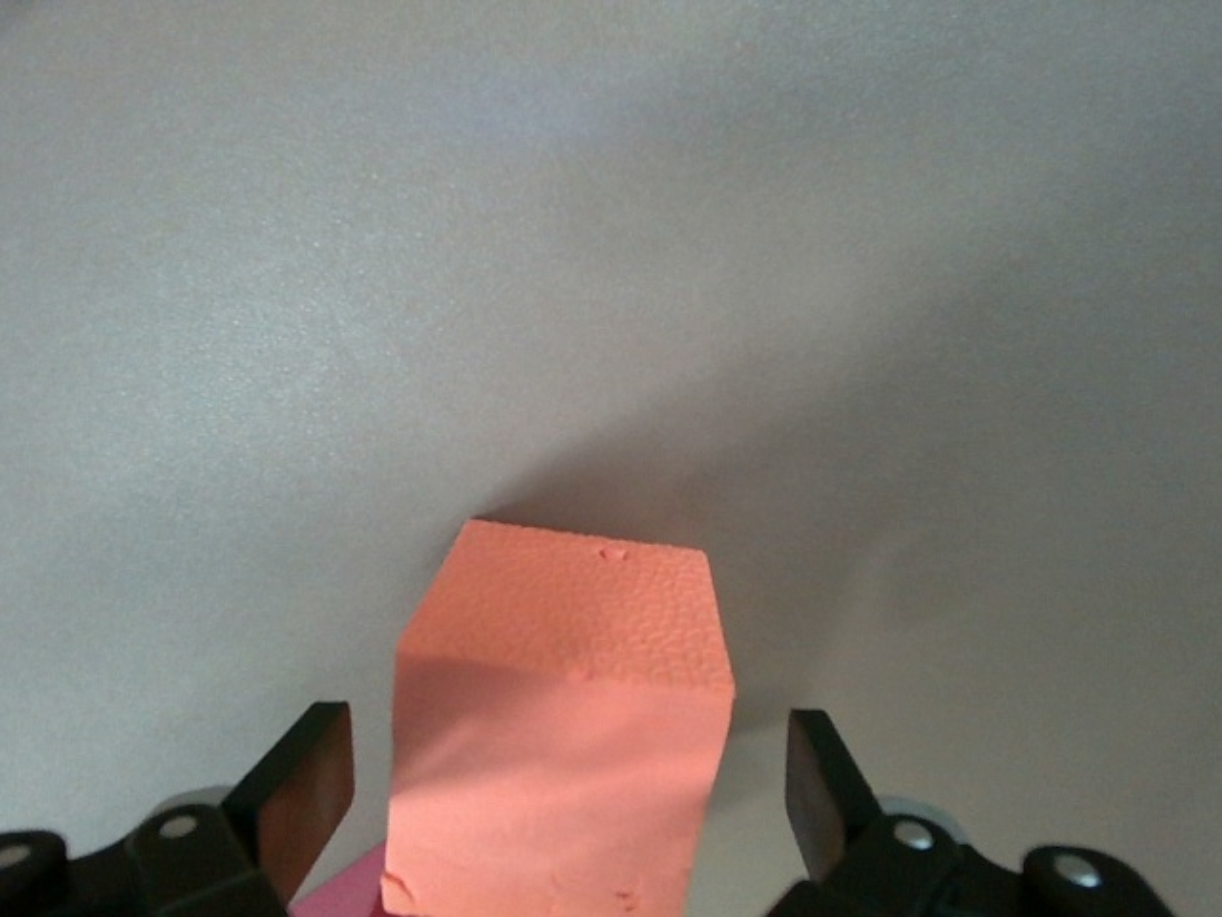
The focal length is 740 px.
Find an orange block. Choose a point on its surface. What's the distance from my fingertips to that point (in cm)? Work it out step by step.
Where the fingertips would meet: pixel (570, 746), depth ≈ 16.4 cm
Orange block: pixel (566, 682), depth ≈ 12.6 cm
Ahead = object depth - fingertip depth = 12.6 - 16.4 = -3.8 cm
Right of the fingertips ≈ 0.2 cm
Down from the fingertips ≈ -2.5 cm
Total distance = sqrt(ahead^2 + right^2 + down^2) = sqrt((-3.8)^2 + 0.2^2 + (-2.5)^2) = 4.6 cm
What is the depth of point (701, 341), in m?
0.167
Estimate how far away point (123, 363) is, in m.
0.172
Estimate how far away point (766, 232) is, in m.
0.159
